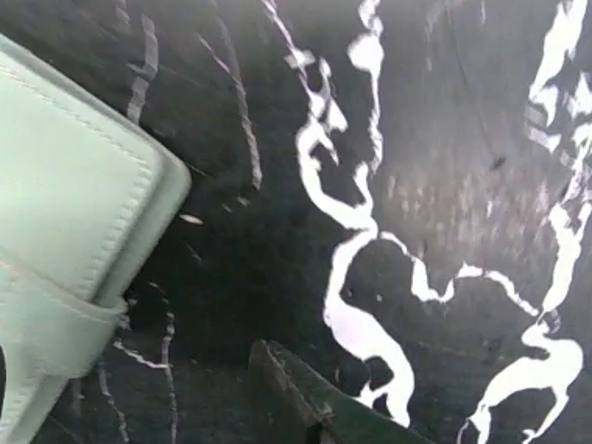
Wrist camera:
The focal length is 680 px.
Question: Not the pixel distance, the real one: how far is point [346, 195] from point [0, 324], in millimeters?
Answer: They're about 93 mm apart.

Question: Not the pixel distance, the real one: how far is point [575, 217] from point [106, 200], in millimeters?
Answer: They're about 110 mm apart.

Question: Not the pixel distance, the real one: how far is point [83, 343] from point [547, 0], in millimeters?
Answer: They're about 130 mm apart.

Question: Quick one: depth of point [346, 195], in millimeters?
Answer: It's 174 mm away.

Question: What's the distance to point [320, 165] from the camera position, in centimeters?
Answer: 17.1 cm.

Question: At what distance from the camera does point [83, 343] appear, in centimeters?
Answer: Maybe 16.0 cm.

